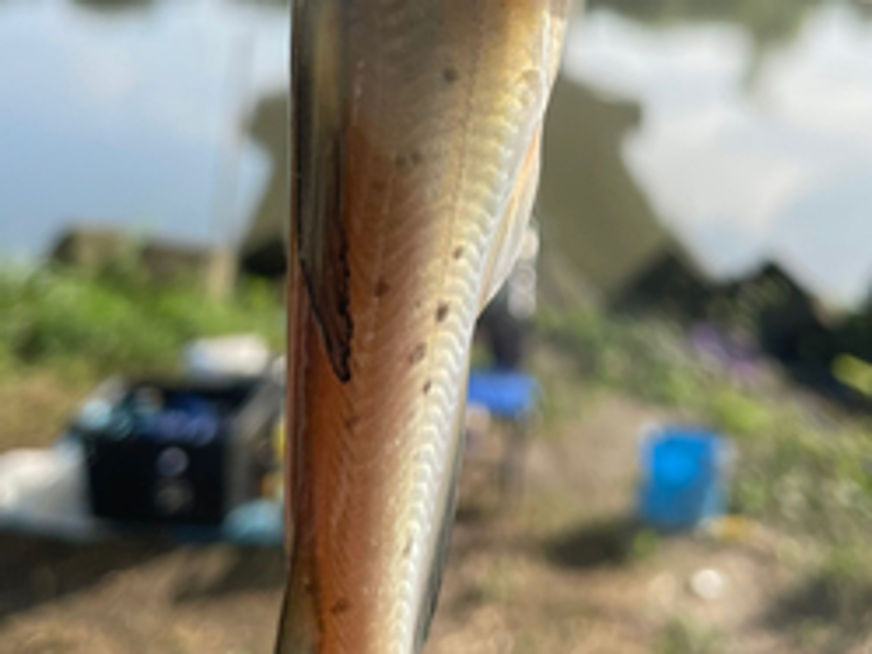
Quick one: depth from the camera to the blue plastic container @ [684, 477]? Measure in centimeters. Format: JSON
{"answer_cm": 374}
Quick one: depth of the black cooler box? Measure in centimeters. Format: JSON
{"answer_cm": 360}
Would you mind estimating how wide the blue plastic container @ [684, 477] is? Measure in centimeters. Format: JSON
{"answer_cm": 21}
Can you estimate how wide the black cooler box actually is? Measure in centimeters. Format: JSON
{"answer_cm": 39}
